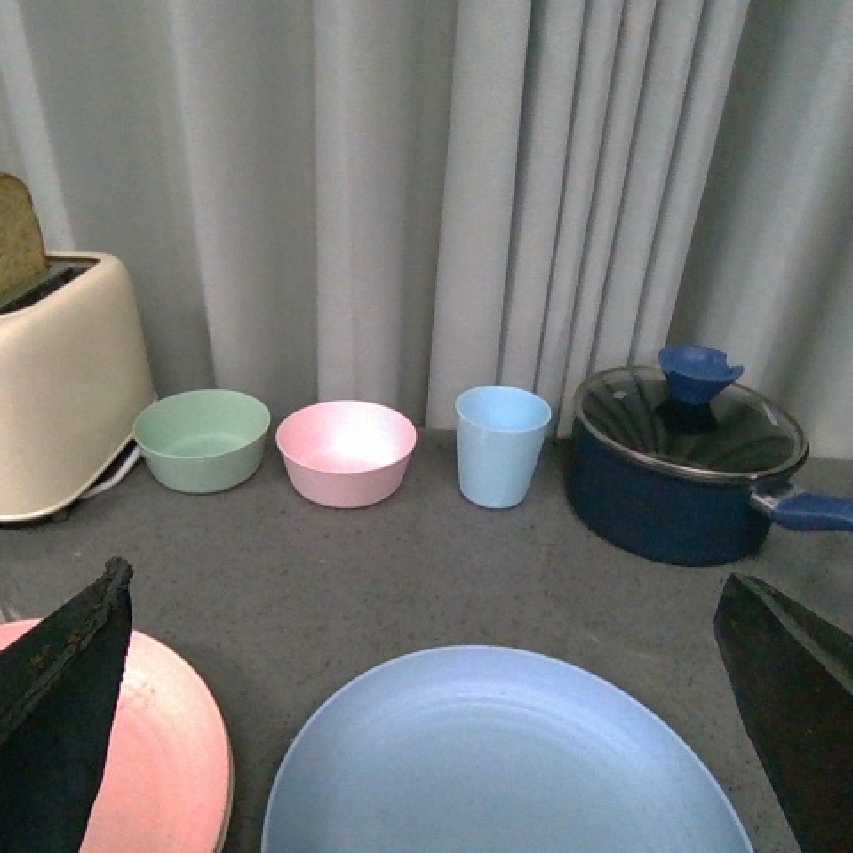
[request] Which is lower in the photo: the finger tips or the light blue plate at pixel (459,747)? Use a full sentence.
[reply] In the photo, the light blue plate at pixel (459,747) appears lower than the finger tips.
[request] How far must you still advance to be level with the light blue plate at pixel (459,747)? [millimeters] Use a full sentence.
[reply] The approach-axis offset between the TCP and the light blue plate at pixel (459,747) is 172 mm.
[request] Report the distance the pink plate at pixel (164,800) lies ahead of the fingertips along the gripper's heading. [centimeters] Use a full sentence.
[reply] Only counting the approach direction, the pink plate at pixel (164,800) is forward of the fingertip plane by 13.5 cm.
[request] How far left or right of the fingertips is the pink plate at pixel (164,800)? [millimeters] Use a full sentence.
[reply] For the fingers to line up with the pink plate at pixel (164,800), the hand should shift 105 mm to the left.
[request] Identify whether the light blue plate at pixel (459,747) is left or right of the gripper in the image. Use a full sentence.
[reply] Aligning the TCP with the light blue plate at pixel (459,747) requires a shift to the right.
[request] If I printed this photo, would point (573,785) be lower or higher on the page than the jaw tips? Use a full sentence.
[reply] In the photo, point (573,785) appears lower than the jaw tips.
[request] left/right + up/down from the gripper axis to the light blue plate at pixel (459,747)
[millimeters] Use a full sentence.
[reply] To center the light blue plate at pixel (459,747) on the tool axis, the gripper moves 46 mm to the right and 271 mm down.
